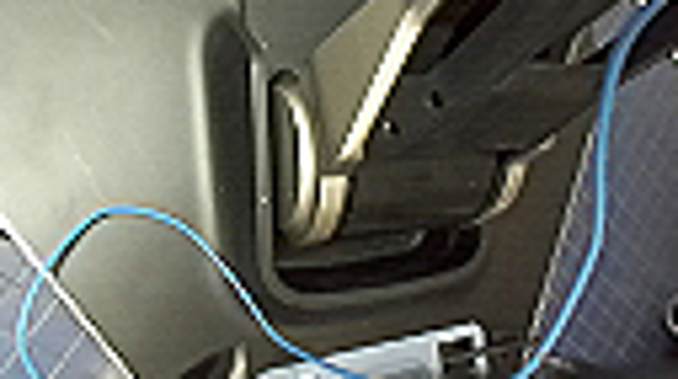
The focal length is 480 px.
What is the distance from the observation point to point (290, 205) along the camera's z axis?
31.7 centimetres

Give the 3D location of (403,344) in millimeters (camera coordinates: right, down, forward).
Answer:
(54, 131, 413)

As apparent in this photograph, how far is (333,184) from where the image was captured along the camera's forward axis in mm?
295

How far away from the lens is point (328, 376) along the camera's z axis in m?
0.379

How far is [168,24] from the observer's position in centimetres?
34.1

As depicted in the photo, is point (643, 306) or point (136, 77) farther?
point (643, 306)

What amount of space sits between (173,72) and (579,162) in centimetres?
42.2

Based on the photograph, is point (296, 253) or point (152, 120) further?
point (296, 253)

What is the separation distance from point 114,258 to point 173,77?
0.135 m

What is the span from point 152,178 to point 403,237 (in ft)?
0.795

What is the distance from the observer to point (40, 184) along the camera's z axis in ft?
0.973

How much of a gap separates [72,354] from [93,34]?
1.509 feet

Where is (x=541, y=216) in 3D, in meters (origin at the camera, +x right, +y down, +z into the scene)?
(0.201, 0.026, 0.495)

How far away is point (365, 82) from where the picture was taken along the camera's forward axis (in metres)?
0.261

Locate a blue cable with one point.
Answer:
(120, 210)

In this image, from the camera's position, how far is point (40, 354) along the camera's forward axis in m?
0.576

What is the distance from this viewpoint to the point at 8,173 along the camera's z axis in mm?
289

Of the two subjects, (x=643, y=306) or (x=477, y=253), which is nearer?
(x=477, y=253)
